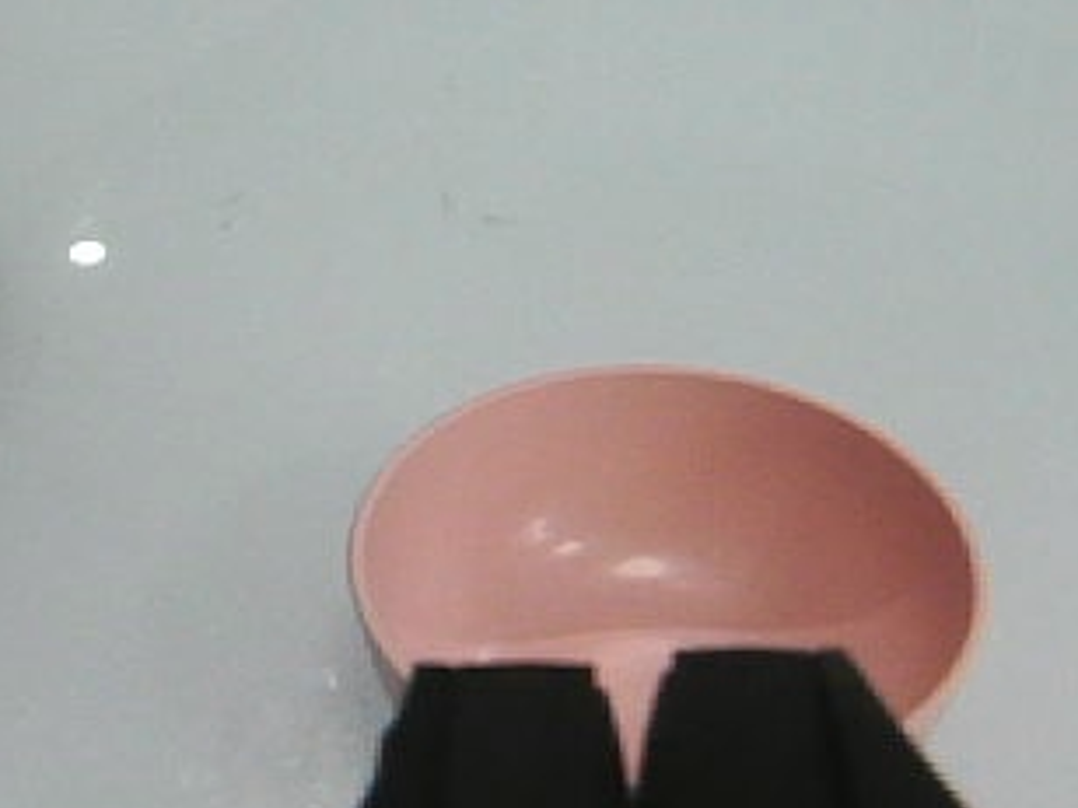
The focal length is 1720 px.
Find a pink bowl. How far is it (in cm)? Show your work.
Pixel: (614, 519)
Opposite edges: (356, 585), (966, 533)
Size in the image = sqrt((966 - 356)**2 + (585 - 533)**2) = 612 px
Real size ~ 13.3 cm
Depth = focal length * real size / size in the image = 1720 * 13.3 / 612 = 37.4 cm
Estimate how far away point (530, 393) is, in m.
0.416
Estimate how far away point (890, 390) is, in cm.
52.3
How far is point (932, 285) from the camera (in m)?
0.574
